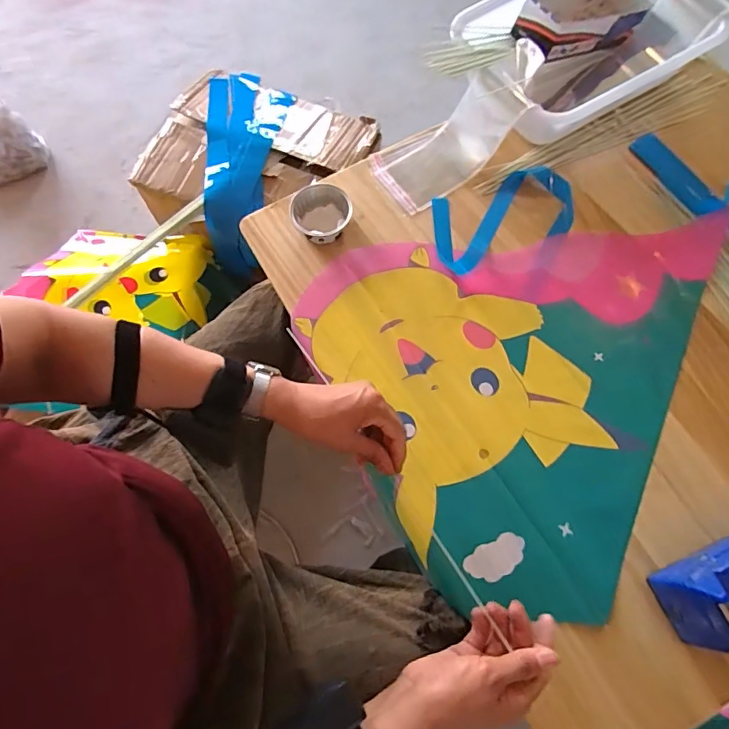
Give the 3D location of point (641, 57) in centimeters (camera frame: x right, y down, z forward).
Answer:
(45.3, -50.5, 84.9)

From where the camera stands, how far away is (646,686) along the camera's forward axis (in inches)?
20.43

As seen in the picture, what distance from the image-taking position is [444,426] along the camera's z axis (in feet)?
1.995

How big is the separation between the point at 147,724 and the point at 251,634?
0.697ft

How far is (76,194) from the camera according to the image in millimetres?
1364

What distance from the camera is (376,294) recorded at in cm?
66.2

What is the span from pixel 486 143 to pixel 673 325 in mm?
355

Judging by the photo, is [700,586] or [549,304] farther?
[549,304]

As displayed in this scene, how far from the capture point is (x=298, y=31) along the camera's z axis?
5.118ft

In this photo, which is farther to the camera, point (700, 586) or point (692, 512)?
point (692, 512)

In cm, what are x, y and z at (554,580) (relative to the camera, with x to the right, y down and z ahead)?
(20.5, 23.6, 54.5)

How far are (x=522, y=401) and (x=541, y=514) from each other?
134 millimetres

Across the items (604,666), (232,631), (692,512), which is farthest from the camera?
(692,512)

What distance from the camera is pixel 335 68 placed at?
1516 mm

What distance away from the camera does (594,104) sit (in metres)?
0.685

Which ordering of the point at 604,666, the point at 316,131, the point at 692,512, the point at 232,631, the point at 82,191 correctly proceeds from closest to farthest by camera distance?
the point at 232,631 < the point at 604,666 < the point at 692,512 < the point at 316,131 < the point at 82,191

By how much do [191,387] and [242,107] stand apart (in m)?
0.831

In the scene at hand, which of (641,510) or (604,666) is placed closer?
(604,666)

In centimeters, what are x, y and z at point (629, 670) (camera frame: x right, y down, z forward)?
(27.1, 31.5, 51.9)

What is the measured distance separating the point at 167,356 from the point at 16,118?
1.382m

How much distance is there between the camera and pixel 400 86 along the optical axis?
1.483m

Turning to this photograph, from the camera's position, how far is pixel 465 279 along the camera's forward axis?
66.8 cm

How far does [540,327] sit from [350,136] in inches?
23.67
